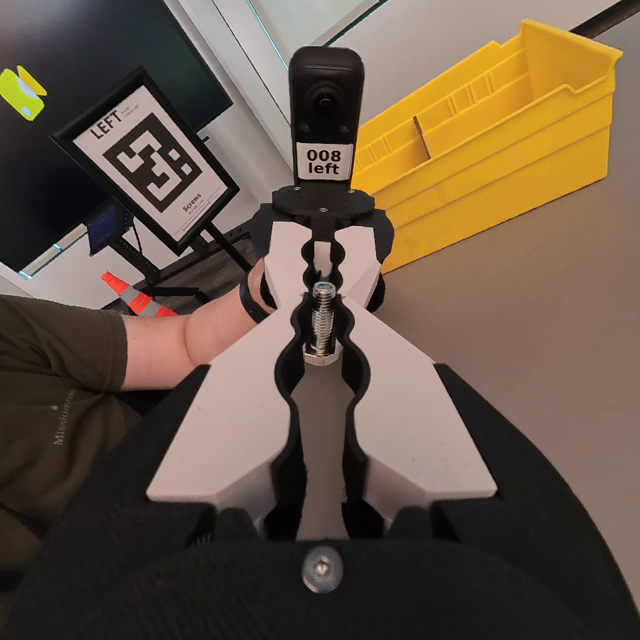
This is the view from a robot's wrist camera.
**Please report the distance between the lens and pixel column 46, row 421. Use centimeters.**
36.9 centimeters

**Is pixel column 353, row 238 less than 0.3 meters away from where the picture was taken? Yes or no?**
yes

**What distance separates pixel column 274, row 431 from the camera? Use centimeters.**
7.5 centimeters

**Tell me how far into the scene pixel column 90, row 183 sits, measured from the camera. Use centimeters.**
153.3 centimeters

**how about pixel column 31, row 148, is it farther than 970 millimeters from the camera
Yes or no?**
yes

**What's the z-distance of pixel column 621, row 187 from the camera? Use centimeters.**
30.2 centimeters

